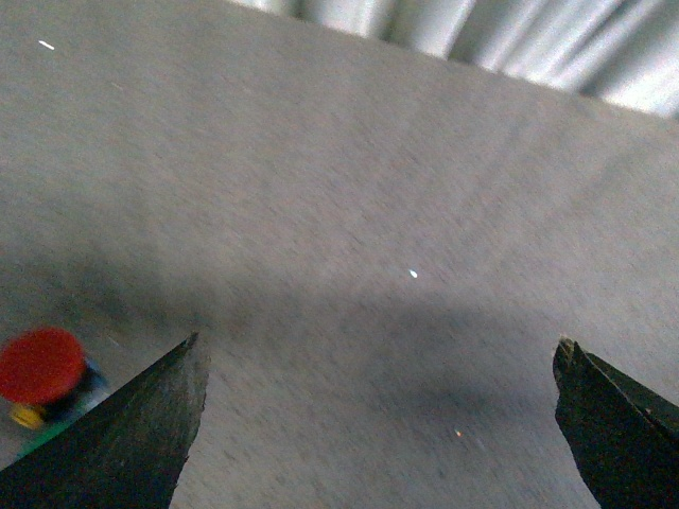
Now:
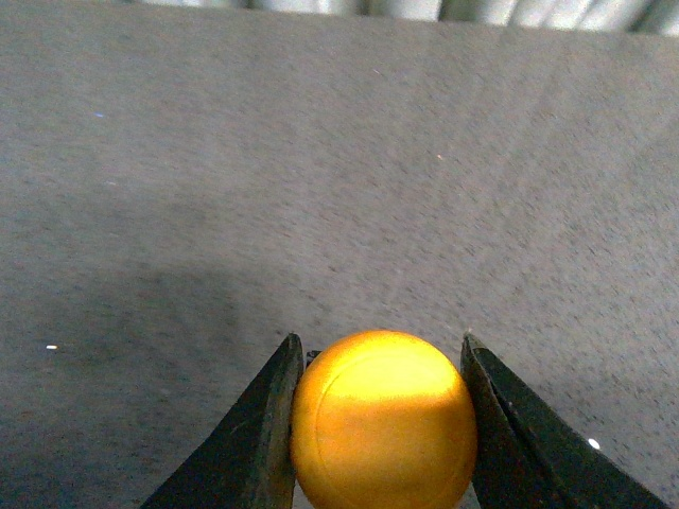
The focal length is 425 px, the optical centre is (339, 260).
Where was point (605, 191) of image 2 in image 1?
[565, 205]
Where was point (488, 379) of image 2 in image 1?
on the gripper
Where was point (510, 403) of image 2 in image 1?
on the gripper
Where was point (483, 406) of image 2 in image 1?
on the gripper
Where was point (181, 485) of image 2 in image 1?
on the gripper
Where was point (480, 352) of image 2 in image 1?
on the gripper
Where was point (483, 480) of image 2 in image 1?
on the gripper
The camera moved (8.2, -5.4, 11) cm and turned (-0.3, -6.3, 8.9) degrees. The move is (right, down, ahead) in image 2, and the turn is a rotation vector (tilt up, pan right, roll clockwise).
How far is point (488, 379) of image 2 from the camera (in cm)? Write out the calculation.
Match in image 1: it moves with the camera, so can't triangulate
Depth by eye ≈ 8.3 cm
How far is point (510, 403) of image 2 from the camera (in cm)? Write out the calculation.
Match in image 1: it moves with the camera, so can't triangulate
Depth by eye ≈ 7.5 cm
